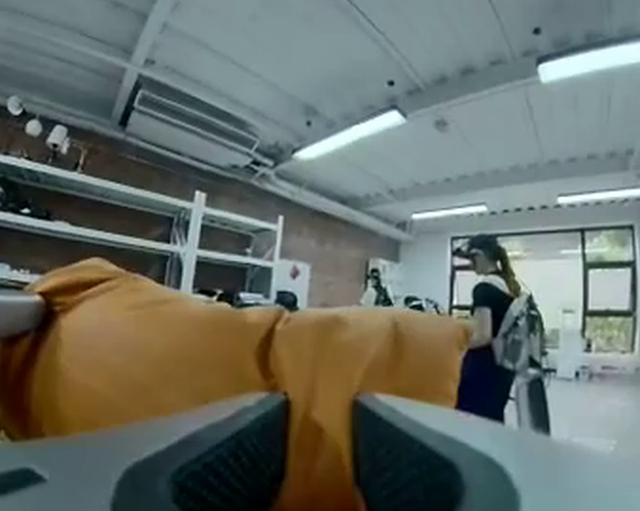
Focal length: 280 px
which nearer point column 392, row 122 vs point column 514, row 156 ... point column 392, row 122
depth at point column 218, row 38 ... 1.68 metres
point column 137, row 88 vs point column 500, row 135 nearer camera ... point column 137, row 88
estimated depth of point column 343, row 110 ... 2.47 metres
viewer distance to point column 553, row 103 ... 1.83 metres
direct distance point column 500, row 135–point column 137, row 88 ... 3.46 metres
